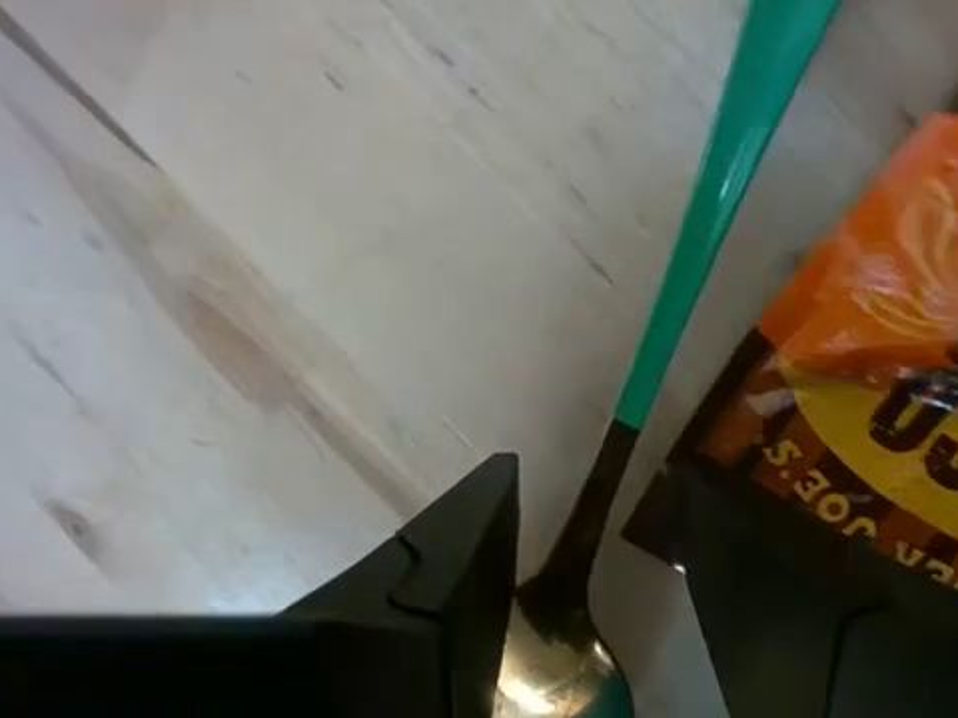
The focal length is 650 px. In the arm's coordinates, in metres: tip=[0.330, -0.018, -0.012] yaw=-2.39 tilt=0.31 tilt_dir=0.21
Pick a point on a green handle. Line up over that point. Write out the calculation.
Green handle: at (759, 108)
Where the gripper would land: (607, 471)
Error right in the picture ≈ 0.022 m
Error up in the picture ≈ 0.059 m
Picture right, in the arm's axes = (cos(yaw), sin(yaw)) = (cos(-2.39), sin(-2.39)) = (-0.731, -0.683)
Picture up, in the arm's axes = (-sin(yaw), cos(yaw)) = (0.683, -0.731)
Move = error right * picture right + error up * picture up = 0.022 * (-0.731, -0.683) + 0.059 * (0.683, -0.731) = (0.024, -0.058) m
New position = tip + move = (0.330, -0.018) + (0.024, -0.058) = (0.354, -0.076) m
Length of the move = sqrt(0.024^2 + (-0.058)^2) = 0.063 m
Lined up before moving (within 0.02 m)? 0.063 >= 0.02, so no
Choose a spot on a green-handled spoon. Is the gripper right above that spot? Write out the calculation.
Green-handled spoon: at (559, 675)
Where the gripper would land: (607, 471)
Error right in the picture ≈ -0.009 m
Error up in the picture ≈ -0.041 m
Picture right, in the arm's axes = (cos(yaw), sin(yaw)) = (cos(-2.39), sin(-2.39)) = (-0.731, -0.683)
Picture up, in the arm's axes = (-sin(yaw), cos(yaw)) = (0.683, -0.731)
Move = error right * picture right + error up * picture up = -0.009 * (-0.731, -0.683) + (-0.041) * (0.683, -0.731) = (-0.021, 0.036) m
New position = tip + move = (0.330, -0.018) + (-0.021, 0.036) = (0.309, 0.018) m
Length of the move = sqrt((-0.021)^2 + 0.036^2) = 0.042 m
Lined up (within 0.02 m)? 0.042 >= 0.02, so no
